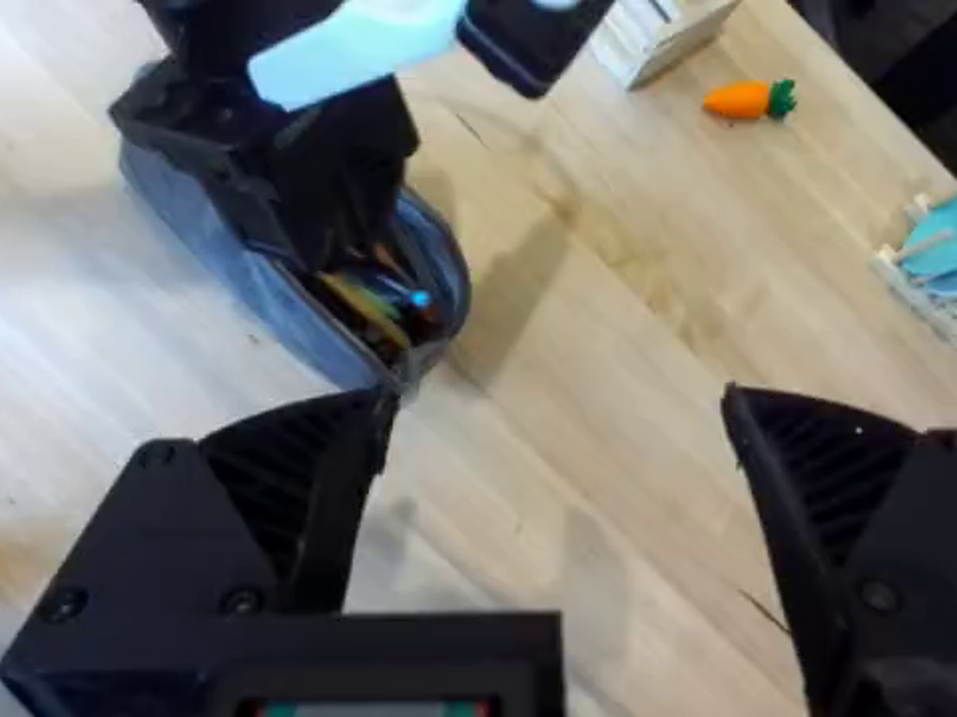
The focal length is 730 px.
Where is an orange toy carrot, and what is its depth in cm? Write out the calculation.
Position in the image: (748, 98)
Edge pixels: (704, 99), (794, 99)
Span in the image = 794 − 704 = 90 px
Actual span ≈ 7.6 cm
Distance = focal length × actual span ÷ span in the image = 730 × 7.6 ÷ 90 = 61.6 cm
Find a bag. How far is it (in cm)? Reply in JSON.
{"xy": [286, 299], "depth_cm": 40.7}
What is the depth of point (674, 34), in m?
0.531
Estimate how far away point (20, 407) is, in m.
0.406
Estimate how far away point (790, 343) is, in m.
0.568
